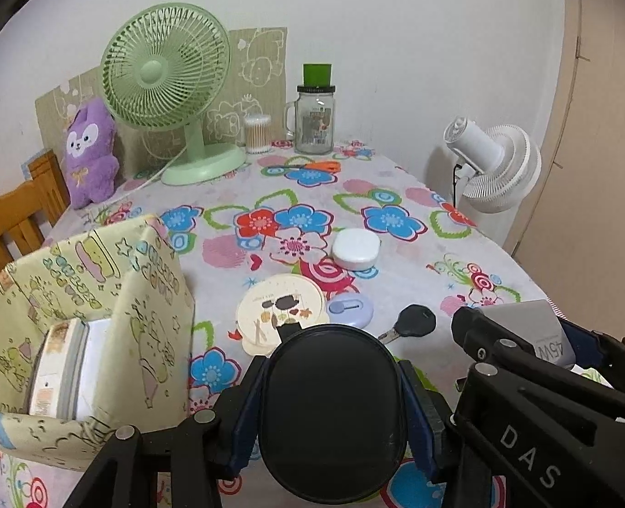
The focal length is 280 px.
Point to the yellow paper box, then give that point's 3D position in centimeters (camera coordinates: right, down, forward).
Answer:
(153, 291), at (-9.5, 2.0, 14.9)

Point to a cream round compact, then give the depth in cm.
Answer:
[279,309], 21.9 cm

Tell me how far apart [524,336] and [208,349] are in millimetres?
213

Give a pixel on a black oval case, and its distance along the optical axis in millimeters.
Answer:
[331, 409], 90 millimeters

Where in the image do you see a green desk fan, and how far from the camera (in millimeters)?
(167, 77), 300 millimeters

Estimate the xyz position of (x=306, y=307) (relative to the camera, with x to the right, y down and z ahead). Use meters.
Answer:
(-0.005, 0.041, 0.216)

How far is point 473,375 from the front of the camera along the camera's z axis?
6.2cm

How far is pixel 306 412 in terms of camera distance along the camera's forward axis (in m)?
0.090

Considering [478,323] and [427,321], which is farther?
[427,321]

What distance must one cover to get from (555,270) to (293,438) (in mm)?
1334

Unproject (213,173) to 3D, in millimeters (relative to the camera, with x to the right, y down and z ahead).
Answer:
(-174, -146, 462)

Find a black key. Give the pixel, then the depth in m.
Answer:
[411,323], 0.217 m

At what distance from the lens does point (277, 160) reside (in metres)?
0.517

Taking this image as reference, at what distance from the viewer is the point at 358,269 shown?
0.268 metres

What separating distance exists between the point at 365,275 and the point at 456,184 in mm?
586

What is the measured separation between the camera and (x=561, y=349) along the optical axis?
9.4 cm

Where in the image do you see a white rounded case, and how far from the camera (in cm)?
[356,248], 27.3 cm

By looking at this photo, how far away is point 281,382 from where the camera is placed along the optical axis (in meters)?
0.099

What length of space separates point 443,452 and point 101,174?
622 millimetres

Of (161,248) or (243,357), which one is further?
(243,357)

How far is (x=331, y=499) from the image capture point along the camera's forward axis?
0.216 feet

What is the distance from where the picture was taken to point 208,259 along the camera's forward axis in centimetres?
28.7

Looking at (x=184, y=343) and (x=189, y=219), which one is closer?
(x=184, y=343)
